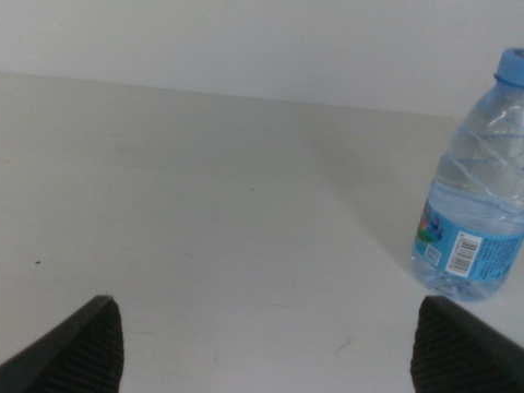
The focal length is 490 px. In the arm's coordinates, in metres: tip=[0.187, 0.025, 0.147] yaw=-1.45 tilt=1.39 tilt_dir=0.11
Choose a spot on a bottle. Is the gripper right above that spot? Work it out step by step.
Bottle: at (487, 174)
Where the gripper would land: below the picture
Offset right in the picture: about 0.138 m
Offset up in the picture: about 0.176 m
Picture right, in the arm's axes = (cos(yaw), sin(yaw)) = (cos(-1.45), sin(-1.45)) = (0.121, -0.993)
Picture up, in the arm's axes = (-sin(yaw), cos(yaw)) = (0.993, 0.121)
Move = offset right * picture right + offset up * picture up = 0.138 * (0.121, -0.993) + 0.176 * (0.993, 0.121) = (0.191, -0.116) m
Goal = tip + move = (0.187, 0.025) + (0.191, -0.116) = (0.378, -0.091) m
Distance to move = sqrt(0.191^2 + (-0.116)^2) = 0.223 m
Lined up (within 0.02 m)? 0.223 >= 0.02, so no
